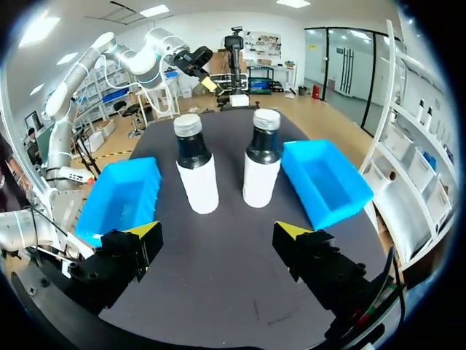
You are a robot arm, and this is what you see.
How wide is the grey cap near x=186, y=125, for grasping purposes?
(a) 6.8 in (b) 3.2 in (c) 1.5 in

(c) 1.5 in

